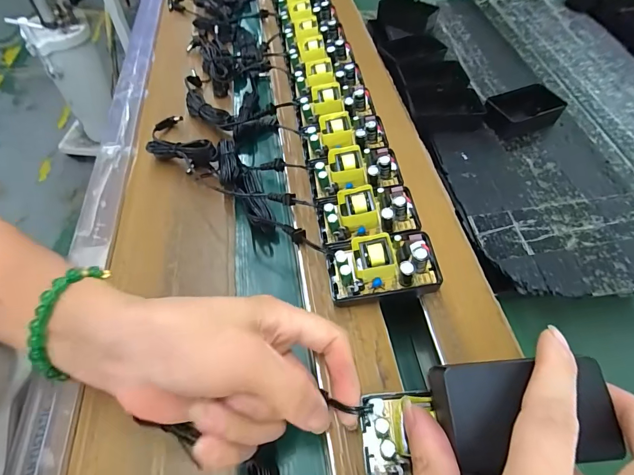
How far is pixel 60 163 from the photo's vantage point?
1.42m

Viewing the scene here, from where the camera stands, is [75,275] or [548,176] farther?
[548,176]

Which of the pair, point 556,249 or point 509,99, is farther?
point 509,99

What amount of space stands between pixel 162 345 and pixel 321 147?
0.20m

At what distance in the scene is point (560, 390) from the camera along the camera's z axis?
14.1 centimetres

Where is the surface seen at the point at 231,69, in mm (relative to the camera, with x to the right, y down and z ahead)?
(-107, -211, 470)

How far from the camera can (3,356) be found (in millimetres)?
235

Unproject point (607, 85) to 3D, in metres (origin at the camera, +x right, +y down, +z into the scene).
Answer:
(0.331, -0.173, 0.426)

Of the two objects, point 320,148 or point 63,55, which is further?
point 63,55

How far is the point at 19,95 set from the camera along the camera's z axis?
1672mm

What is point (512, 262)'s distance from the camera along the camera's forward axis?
28.9cm

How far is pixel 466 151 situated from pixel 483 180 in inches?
1.48

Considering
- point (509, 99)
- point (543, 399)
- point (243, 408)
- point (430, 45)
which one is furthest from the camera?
point (430, 45)

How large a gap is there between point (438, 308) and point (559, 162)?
0.22 meters

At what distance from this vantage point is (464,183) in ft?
1.10

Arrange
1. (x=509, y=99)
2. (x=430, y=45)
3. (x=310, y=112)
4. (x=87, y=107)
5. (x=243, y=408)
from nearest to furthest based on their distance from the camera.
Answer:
(x=243, y=408) → (x=310, y=112) → (x=509, y=99) → (x=430, y=45) → (x=87, y=107)

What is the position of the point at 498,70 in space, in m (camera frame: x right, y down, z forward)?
(0.216, -0.199, 0.445)

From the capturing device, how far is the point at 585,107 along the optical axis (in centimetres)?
40.5

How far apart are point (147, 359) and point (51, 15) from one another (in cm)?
134.0

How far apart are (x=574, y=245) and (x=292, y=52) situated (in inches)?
12.55

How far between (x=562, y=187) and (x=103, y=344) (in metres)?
0.37

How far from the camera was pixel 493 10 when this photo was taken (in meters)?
0.53

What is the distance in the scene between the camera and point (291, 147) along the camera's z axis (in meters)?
0.34
